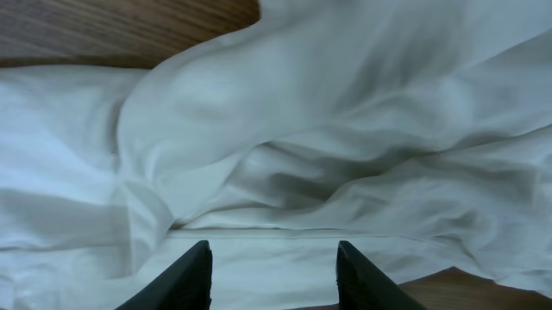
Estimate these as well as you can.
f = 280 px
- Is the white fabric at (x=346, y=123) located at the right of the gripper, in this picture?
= Yes.
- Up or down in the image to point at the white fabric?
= up
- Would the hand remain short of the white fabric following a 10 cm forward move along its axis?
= No.
